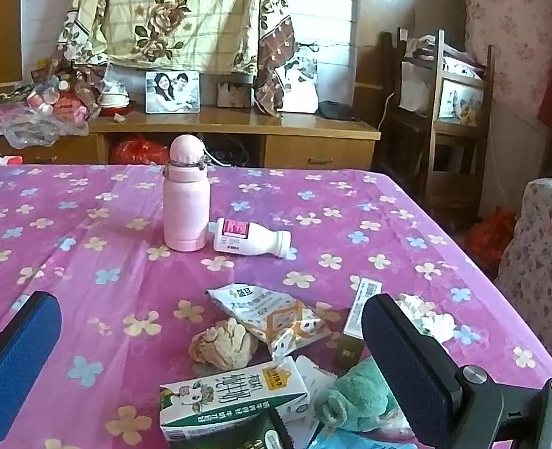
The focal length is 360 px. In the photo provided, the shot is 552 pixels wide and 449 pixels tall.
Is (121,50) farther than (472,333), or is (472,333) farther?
(121,50)

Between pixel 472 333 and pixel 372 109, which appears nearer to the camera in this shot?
pixel 472 333

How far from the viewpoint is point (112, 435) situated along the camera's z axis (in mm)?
250

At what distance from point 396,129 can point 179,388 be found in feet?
5.66

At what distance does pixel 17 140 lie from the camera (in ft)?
3.74

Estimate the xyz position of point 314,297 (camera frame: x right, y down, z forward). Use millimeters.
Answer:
(51, 95, 463)

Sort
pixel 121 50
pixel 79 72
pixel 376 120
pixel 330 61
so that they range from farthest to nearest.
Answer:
pixel 376 120 → pixel 330 61 → pixel 121 50 → pixel 79 72

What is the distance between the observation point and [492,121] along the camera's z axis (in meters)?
1.53

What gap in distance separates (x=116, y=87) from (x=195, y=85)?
0.36m

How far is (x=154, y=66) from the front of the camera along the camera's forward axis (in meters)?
1.47

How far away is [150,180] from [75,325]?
45.1cm

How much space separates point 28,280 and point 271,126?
4.083 feet

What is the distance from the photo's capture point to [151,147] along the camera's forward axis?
1.46 m

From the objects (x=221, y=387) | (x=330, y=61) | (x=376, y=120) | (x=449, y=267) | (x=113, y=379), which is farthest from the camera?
(x=376, y=120)

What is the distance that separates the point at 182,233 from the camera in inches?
19.97

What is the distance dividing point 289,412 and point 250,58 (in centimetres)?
142.2

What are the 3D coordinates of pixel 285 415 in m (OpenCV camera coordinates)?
(0.013, 0.152, 0.261)

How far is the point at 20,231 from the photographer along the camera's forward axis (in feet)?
1.64

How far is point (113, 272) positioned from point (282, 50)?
52.43 inches

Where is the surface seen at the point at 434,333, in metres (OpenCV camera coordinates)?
(0.189, 0.127, 0.380)

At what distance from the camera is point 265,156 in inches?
60.81

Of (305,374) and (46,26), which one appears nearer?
(305,374)

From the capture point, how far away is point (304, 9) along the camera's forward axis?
1.57 meters
